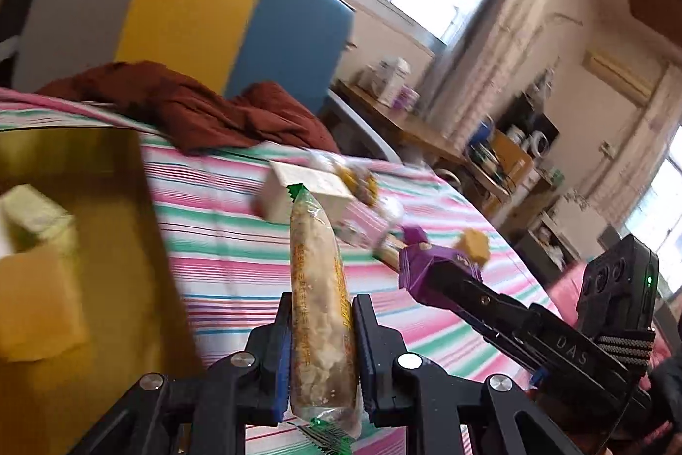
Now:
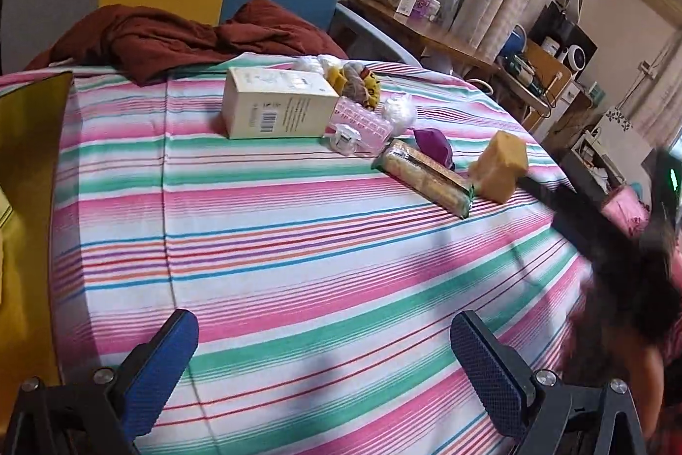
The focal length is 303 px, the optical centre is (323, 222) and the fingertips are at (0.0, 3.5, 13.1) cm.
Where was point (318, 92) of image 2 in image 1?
[338, 193]
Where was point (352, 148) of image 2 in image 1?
[357, 239]
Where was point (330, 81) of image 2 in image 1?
[343, 182]
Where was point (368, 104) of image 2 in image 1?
[368, 203]
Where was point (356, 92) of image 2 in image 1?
[361, 193]
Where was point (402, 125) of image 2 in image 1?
[393, 222]
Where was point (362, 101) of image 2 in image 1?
[364, 201]
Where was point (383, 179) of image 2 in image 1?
[379, 266]
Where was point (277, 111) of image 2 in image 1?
[307, 205]
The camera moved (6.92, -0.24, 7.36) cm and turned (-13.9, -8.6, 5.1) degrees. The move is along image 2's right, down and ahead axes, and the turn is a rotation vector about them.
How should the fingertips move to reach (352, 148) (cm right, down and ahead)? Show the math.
In image 1: (357, 239)
Lens distortion: small
Corrected for the turn = (357, 239) rotated by (13.9, 8.6, -5.1) degrees = (403, 159)
Parallax in x = 403 - 352 = 51 px
Pixels from centre = 403 - 323 = 80 px
Depth = (focal length * move right - pixels from centre * move ahead) / parallax = (303 * 6.92 - 80 * 7.36) / 51 = (2096.76 - 588.8) / 51 = 1507.96 / 51 = 29.6 cm
Right of the camera ≈ 2.9 cm
Down from the camera ≈ -7.4 cm
From the fingertips = (right, down, depth) - fingertips = (2.9, -7.4, 29.6) - (0.0, 3.5, 13.1) = (2.9, -10.9, 16.5) cm
Between the fingers? no
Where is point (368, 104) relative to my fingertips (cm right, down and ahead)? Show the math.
In image 1: (368, 203)
Lens distortion: small
Corrected for the turn = (368, 203) rotated by (13.9, 8.6, -5.1) degrees = (414, 118)
Parallax in x = 414 - 368 = 46 px
Pixels from centre = 414 - 323 = 91 px
Depth = (focal length * move right - pixels from centre * move ahead) / parallax = (303 * 6.92 - 91 * 7.36) / 46 = (2096.76 - 669.76) / 46 = 1427 / 46 = 31.0 cm
Right of the camera ≈ 4.9 cm
Down from the camera ≈ -12.8 cm
From the fingertips = (right, down, depth) - fingertips = (4.9, -12.8, 31.0) - (0.0, 3.5, 13.1) = (4.9, -16.3, 17.9) cm
Between the fingers? no
